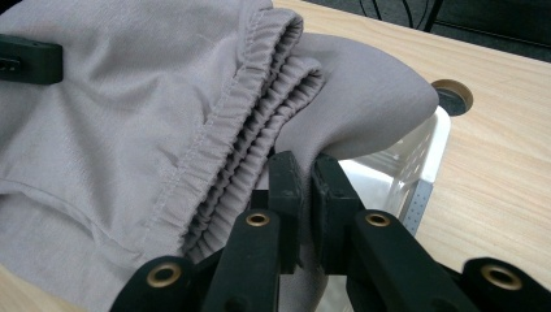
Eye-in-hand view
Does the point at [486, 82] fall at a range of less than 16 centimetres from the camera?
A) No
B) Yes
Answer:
A
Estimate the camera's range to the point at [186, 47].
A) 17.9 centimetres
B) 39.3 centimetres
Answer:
A
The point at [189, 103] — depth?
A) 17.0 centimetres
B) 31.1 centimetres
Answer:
A
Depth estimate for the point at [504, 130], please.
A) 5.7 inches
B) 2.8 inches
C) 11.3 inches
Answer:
C
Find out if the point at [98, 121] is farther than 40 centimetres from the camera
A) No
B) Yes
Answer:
A
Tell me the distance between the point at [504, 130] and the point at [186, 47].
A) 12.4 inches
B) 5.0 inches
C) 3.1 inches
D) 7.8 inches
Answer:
A
